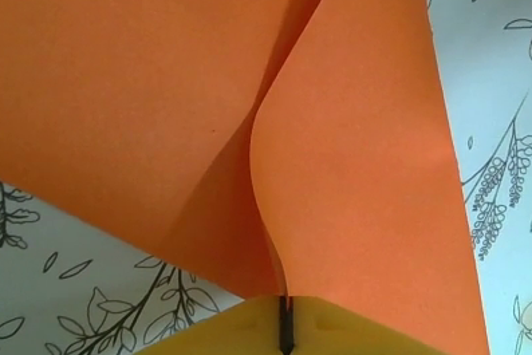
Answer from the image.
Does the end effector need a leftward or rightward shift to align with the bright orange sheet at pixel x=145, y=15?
Left
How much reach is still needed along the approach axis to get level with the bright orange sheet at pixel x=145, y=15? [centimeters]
1.8 centimeters
